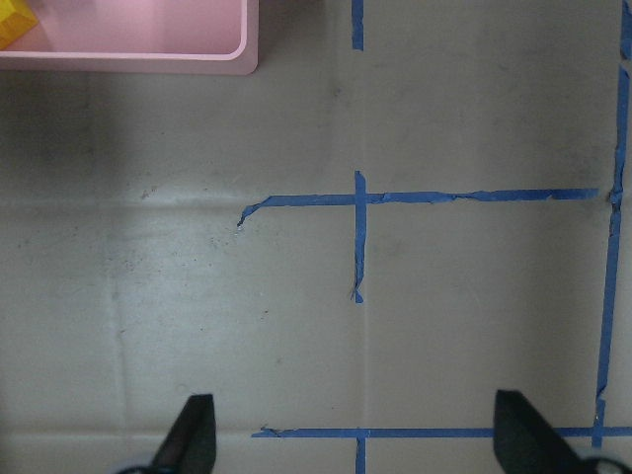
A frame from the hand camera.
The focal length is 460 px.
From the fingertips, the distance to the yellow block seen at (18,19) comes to 16.9 inches.
